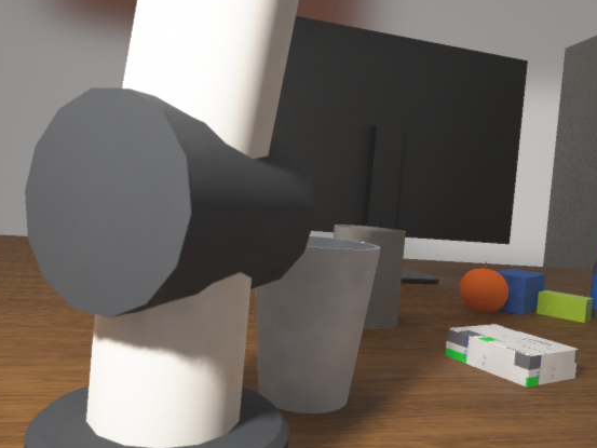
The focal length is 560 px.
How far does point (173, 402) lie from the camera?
231mm

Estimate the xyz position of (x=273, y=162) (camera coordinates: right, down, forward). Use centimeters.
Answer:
(-1.1, -2.8, 25.3)

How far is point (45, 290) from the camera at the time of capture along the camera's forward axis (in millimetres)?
678

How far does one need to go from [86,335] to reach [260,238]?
33.0cm

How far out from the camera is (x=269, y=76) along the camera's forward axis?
23.4 centimetres

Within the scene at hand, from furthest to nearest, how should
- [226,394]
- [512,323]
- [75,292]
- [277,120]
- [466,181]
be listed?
[466,181], [277,120], [512,323], [226,394], [75,292]

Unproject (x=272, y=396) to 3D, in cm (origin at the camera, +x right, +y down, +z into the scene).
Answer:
(-1.7, 11.5, 37.5)

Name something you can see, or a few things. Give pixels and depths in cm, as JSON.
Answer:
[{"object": "block", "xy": [565, 306], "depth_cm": 78.2}, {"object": "monitor", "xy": [404, 133], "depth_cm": 105.5}, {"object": "box", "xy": [512, 354], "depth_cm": 47.1}]

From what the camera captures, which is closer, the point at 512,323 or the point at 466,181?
the point at 512,323

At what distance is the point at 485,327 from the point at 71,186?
44.2cm

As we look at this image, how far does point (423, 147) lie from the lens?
1.07m

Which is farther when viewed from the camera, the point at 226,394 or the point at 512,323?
the point at 512,323

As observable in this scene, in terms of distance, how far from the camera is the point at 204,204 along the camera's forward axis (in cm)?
20.2

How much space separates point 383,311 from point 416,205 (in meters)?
0.49

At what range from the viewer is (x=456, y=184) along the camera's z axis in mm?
1096

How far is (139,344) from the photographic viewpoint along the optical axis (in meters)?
0.23

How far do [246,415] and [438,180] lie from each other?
0.89 m

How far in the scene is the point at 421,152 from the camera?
106.9 centimetres
